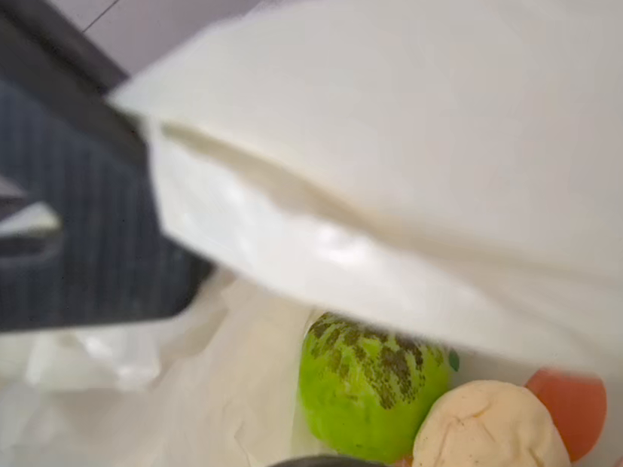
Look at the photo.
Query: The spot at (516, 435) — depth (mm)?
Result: Maybe 151 millimetres.
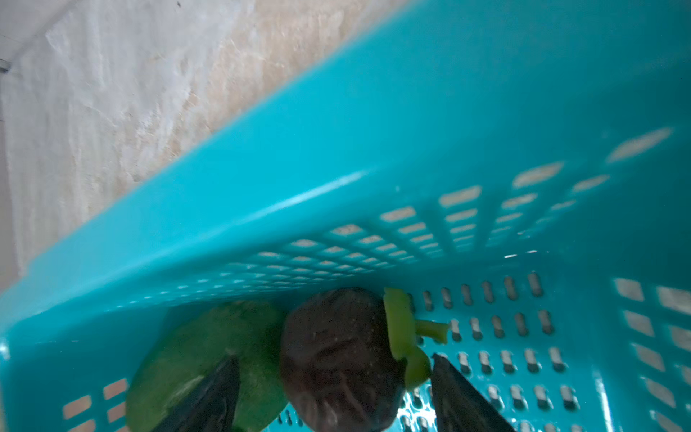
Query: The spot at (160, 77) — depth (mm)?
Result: Maybe 216 millimetres.
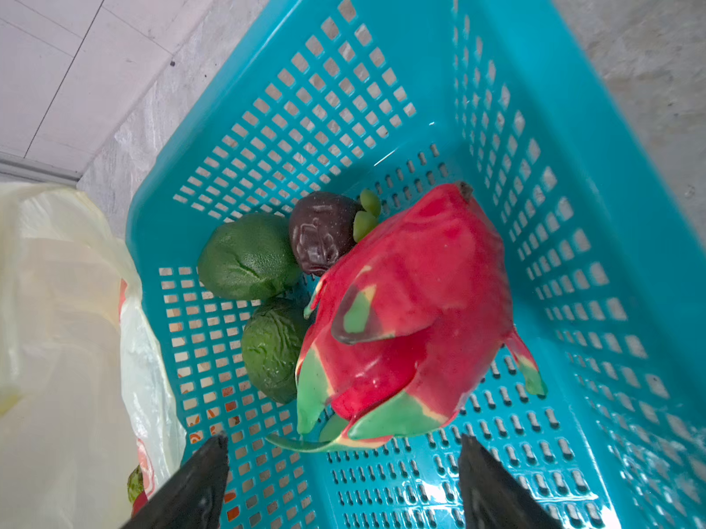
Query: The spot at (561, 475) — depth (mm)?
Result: Maybe 159 millimetres.
